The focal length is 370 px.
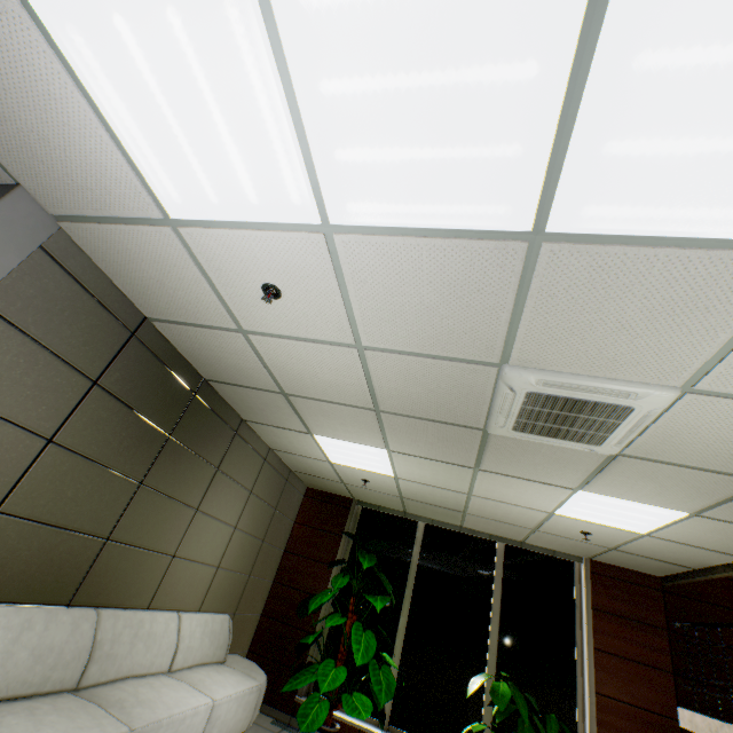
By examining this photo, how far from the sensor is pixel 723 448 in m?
2.50

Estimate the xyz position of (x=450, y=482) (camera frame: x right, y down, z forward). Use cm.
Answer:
(107, 148, 467)

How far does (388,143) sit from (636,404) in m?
2.12

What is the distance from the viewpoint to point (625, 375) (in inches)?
85.4

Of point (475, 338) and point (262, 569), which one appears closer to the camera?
point (475, 338)

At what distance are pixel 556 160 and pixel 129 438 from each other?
367 centimetres

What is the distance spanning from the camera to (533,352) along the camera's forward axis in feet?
7.31

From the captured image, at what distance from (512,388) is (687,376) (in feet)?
3.03

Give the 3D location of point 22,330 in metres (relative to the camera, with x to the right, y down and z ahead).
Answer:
(-2.24, -0.23, 2.38)

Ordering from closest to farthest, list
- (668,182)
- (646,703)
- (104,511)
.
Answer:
(668,182)
(104,511)
(646,703)

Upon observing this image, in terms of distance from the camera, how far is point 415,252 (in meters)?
1.86

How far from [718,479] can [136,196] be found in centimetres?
449

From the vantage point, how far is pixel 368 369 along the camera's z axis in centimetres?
295

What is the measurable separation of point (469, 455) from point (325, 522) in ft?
13.5

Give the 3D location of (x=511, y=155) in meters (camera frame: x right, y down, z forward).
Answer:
(0.54, -0.79, 1.37)

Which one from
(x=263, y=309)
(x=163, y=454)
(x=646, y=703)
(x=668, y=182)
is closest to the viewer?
(x=668, y=182)

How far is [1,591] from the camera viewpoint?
248 centimetres

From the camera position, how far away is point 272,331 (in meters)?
2.85

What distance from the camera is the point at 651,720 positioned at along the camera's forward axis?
481cm

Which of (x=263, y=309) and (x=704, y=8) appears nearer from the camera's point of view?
(x=704, y=8)

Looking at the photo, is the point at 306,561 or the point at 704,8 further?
the point at 306,561

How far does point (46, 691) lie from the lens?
8.51 ft

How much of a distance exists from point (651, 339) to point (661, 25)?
1.37m
